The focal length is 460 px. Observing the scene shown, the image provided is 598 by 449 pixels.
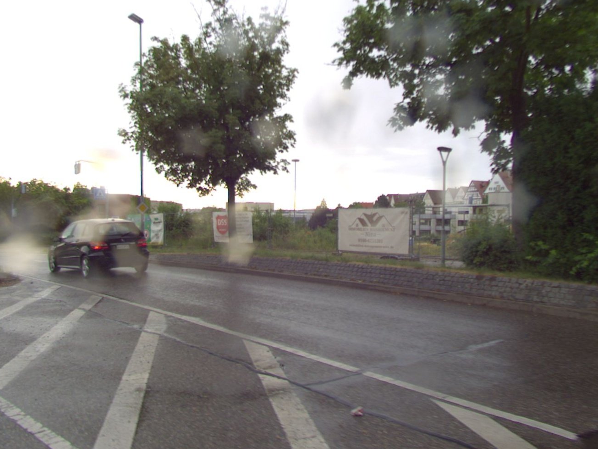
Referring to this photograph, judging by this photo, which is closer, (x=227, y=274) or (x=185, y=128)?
(x=227, y=274)

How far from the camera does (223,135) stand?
13829 mm

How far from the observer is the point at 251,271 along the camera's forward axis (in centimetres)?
1230

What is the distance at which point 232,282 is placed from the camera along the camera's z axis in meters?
10.9

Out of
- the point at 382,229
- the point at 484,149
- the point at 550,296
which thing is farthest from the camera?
the point at 382,229

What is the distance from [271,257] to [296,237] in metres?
9.87

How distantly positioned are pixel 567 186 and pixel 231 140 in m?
10.4

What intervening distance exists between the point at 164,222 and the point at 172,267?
36.2 feet

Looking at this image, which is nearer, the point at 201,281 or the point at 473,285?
the point at 473,285

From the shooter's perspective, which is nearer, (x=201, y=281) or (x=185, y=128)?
(x=201, y=281)

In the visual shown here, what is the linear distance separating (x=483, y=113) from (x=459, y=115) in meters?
0.93

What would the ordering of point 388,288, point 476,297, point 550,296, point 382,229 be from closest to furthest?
point 550,296
point 476,297
point 388,288
point 382,229

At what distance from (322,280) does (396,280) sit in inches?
69.4

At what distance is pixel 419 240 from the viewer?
60.1 ft

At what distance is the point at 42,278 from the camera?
1270 centimetres

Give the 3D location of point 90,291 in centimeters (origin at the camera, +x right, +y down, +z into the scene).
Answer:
(-456, 143, 986)

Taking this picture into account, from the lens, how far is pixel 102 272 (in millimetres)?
11536

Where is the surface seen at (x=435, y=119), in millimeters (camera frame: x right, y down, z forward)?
(3496, -2607, 11842)

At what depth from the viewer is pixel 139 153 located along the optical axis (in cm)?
1567

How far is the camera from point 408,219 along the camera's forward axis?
17.4 meters

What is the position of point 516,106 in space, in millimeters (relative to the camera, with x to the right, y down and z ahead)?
(4783, -2540, 10228)

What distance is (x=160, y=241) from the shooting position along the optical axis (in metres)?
12.8

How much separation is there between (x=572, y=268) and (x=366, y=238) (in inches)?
430
